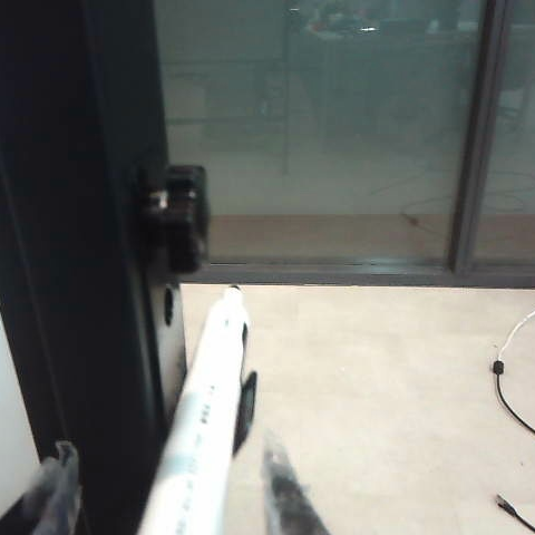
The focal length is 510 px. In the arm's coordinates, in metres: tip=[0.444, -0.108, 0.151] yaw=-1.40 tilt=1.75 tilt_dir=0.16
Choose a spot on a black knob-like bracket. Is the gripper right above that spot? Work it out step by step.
Black knob-like bracket: pixel (177, 212)
Going straight down, the gripper lands at: (171, 482)
Offset right in the picture ≈ 0.003 m
Offset up in the picture ≈ 0.017 m
Picture right, in the arm's axes = (cos(yaw), sin(yaw)) = (cos(-1.40), sin(-1.40)) = (0.170, -0.985)
Picture up, in the arm's axes = (-sin(yaw), cos(yaw)) = (0.985, 0.170)
Move = offset right × picture right + offset up × picture up = 0.003 × (0.170, -0.985) + 0.017 × (0.985, 0.170) = (0.017, 0.000) m
New position = tip + move = (0.444, -0.108) + (0.017, 0.000) = (0.461, -0.108) m
Length of the move = √(0.017² + 0.000²) = 0.017 m
Lined up (within 0.02 m)? 0.017 < 0.02, so yes
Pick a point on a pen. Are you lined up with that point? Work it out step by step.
Pen: pixel (208, 385)
Going straight down, the gripper lands at: (171, 482)
Offset right in the picture ≈ 0.007 m
Offset up in the picture ≈ 0.029 m
Picture right, in the arm's axes = (cos(yaw), sin(yaw)) = (cos(-1.40), sin(-1.40)) = (0.170, -0.985)
Picture up, in the arm's axes = (-sin(yaw), cos(yaw)) = (0.985, 0.170)
Move = offset right × picture right + offset up × picture up = 0.007 × (0.170, -0.985) + 0.029 × (0.985, 0.170) = (0.030, -0.002) m
New position = tip + move = (0.444, -0.108) + (0.030, -0.002) = (0.474, -0.110) m
Length of the move = √(0.030² + (-0.002)²) = 0.030 m
Lined up (within 0.02 m)? 0.030 ≥ 0.02, so no
